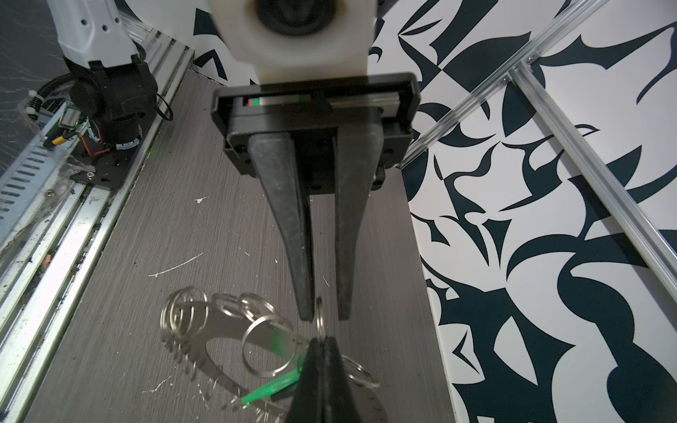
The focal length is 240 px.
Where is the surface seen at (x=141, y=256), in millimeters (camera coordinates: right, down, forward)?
(-276, 60, 361)

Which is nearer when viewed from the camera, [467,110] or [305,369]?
[305,369]

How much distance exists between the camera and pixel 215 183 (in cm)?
47.3

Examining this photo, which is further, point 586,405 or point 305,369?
point 586,405

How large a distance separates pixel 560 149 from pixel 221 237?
2.364ft

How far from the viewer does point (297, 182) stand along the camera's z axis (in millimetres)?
107

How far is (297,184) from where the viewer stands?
10.7 centimetres

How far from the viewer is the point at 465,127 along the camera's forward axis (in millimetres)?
722

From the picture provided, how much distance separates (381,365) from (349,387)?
500mm

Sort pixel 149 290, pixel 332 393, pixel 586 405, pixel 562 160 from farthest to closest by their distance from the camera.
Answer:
pixel 562 160
pixel 586 405
pixel 149 290
pixel 332 393

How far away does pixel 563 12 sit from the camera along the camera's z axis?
0.541 meters

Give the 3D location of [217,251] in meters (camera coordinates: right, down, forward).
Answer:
(-0.187, 0.062, 0.418)

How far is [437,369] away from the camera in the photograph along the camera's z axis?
561mm

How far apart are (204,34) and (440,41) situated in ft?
1.902

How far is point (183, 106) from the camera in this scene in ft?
1.687

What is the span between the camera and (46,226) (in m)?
0.319

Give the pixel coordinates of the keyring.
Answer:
[226, 324]

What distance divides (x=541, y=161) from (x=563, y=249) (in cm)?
18.9
